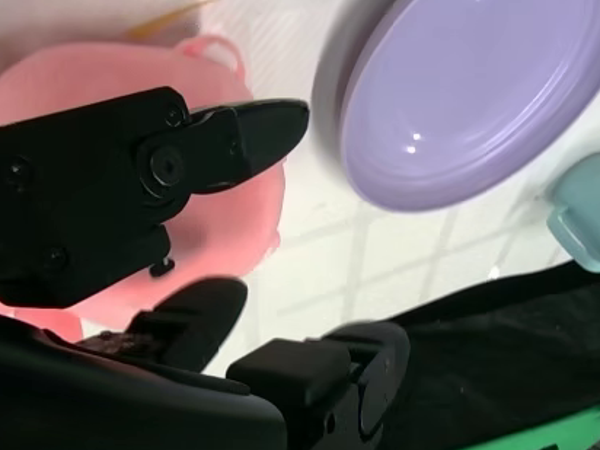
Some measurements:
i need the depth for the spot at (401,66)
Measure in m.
0.327 m or so.
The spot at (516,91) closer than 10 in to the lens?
No
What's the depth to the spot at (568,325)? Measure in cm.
Roughly 100.0 cm from the viewpoint.
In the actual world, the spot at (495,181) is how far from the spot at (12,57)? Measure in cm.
approx 32.1 cm
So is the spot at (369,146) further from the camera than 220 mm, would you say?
Yes
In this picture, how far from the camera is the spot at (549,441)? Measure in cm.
Estimated at 98.2 cm.
